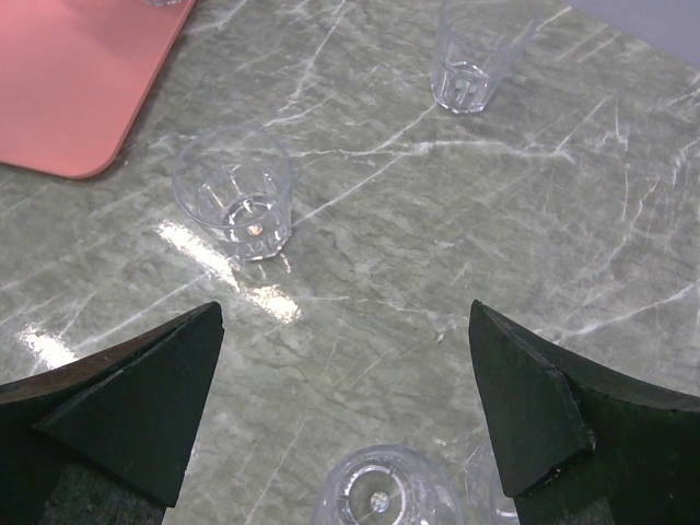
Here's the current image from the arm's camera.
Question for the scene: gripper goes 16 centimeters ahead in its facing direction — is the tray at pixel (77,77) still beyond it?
yes
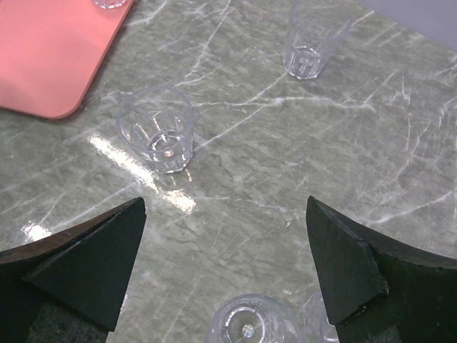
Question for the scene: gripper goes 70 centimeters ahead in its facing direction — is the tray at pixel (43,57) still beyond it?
no
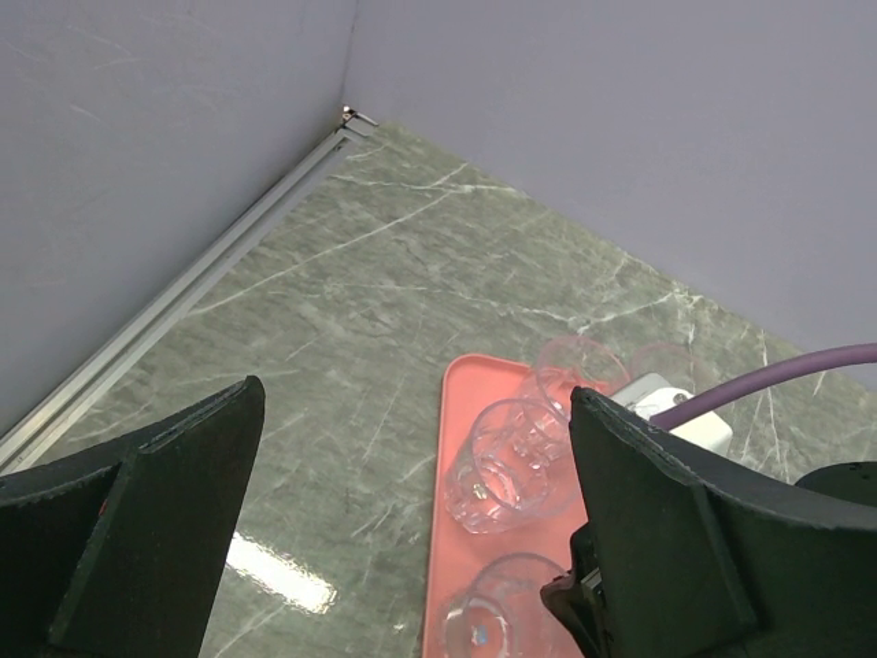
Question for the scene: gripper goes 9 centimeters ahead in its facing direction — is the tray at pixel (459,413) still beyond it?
yes
